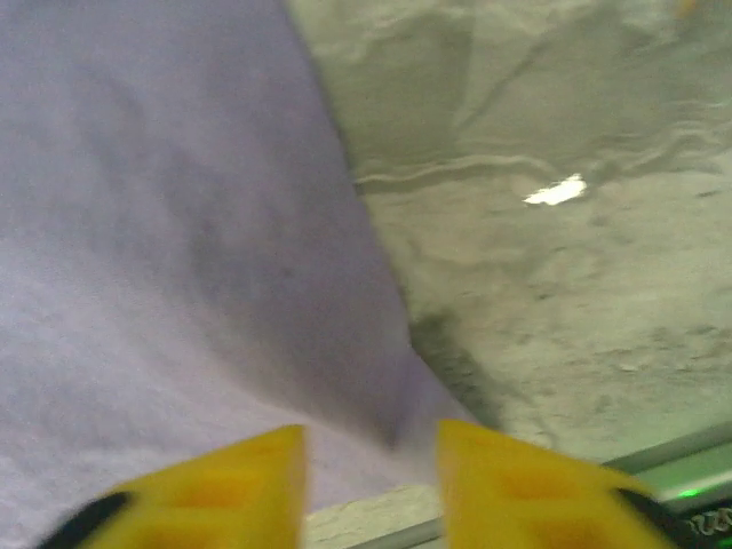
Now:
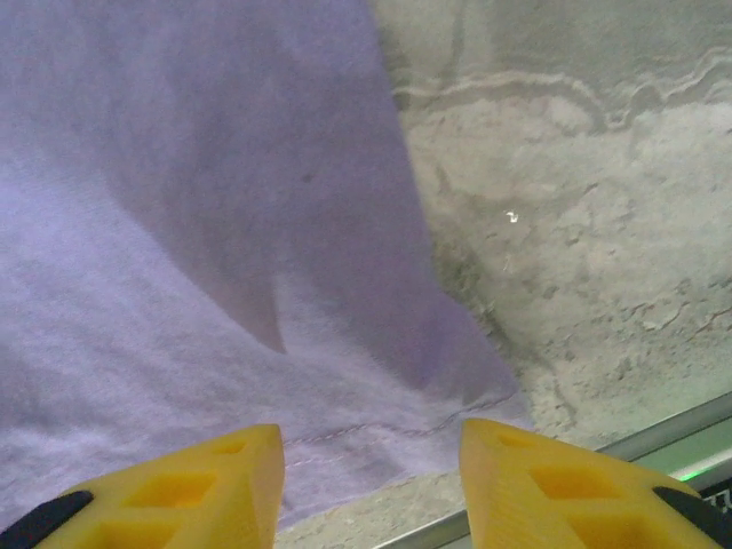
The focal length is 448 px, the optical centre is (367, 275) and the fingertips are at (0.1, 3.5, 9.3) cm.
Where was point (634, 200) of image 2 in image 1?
[602, 260]
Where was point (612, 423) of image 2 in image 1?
[595, 449]
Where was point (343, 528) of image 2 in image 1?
[354, 520]
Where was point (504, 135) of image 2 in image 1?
[471, 209]
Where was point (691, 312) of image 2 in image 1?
[668, 356]
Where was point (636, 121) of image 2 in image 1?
[599, 192]
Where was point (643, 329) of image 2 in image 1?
[620, 371]
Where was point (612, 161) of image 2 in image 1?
[578, 227]
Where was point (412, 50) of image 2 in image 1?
[377, 144]
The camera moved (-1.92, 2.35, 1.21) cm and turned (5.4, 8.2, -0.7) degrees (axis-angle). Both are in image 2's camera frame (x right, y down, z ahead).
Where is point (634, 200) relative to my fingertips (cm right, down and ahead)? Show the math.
Match in image 1: (602, 260)
Lens distortion: small
Corrected for the turn = (602, 260) rotated by (-5.4, -8.2, 0.7) degrees = (526, 304)
Parallax in x = 526 - 634 = -108 px
Pixels from centre = 526 - 367 = 159 px
Depth = (focal length * move right - pixels from centre * move ahead) / parallax = (448 * (-1.92) - 159 * 1.21) / (-108) = (-860.16 - 192.39) / (-108) = -1052.55 / (-108) = 9.7 cm
Right of the camera = (x - centre x) * depth / focal length = (634 - 367) * 9.7 / 448 = 5.8 cm
Down from the camera = (y - centre y) * depth / focal length = (200 - 275) * 9.7 / 448 = -1.6 cm
From the fingertips = (right, down, depth) - fingertips = (5.8, -1.6, 9.7) - (0.1, 3.5, 9.3) = (5.7, -5.1, 0.4) cm
Would closing now pinch that exact spot? no
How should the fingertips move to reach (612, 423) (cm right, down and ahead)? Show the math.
Match in image 1: (595, 449)
Lens distortion: small
Corrected for the turn = (595, 449) rotated by (-5.4, -8.2, 0.7) degrees = (524, 490)
Parallax in x = 524 - 612 = -88 px
Pixels from centre = 524 - 367 = 157 px
Depth = (focal length * move right - pixels from centre * move ahead) / parallax = (448 * (-1.92) - 157 * 1.21) / (-88) = (-860.16 - 189.97) / (-88) = -1050.13 / (-88) = 11.9 cm
Right of the camera = (x - centre x) * depth / focal length = (612 - 367) * 11.9 / 448 = 6.5 cm
Down from the camera = (y - centre y) * depth / focal length = (423 - 275) * 11.9 / 448 = 3.9 cm
From the fingertips = (right, down, depth) - fingertips = (6.5, 3.9, 11.9) - (0.1, 3.5, 9.3) = (6.4, 0.4, 2.6) cm
Would closing now pinch that exact spot? no
